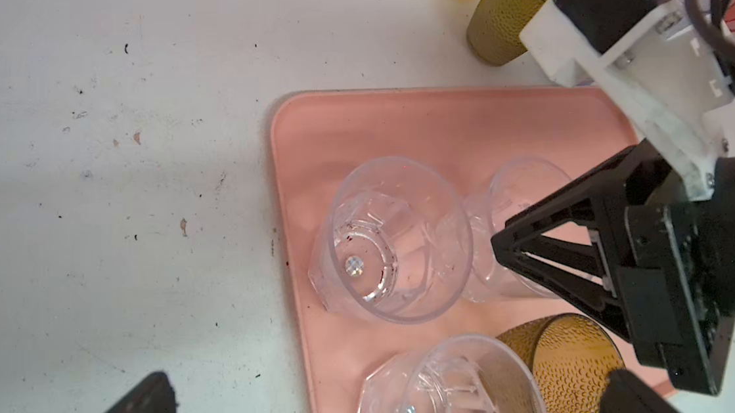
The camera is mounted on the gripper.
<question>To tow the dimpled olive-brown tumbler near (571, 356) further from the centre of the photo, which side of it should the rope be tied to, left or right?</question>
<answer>right</answer>
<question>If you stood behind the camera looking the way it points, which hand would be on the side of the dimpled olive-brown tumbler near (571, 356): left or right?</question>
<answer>right</answer>
